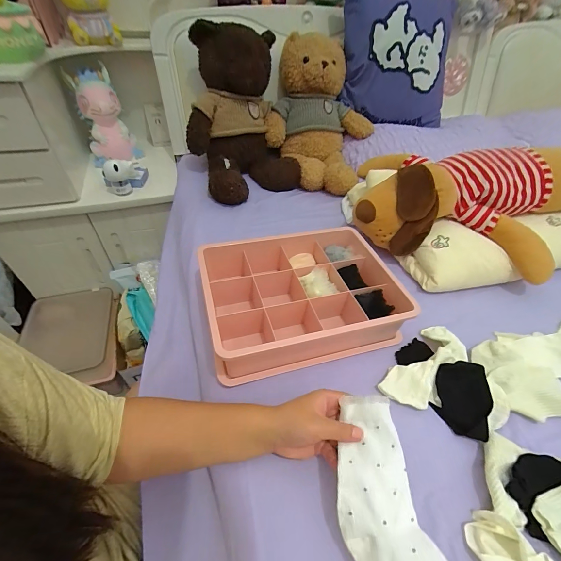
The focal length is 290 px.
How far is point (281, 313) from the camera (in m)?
0.442
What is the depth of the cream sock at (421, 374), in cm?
42.7
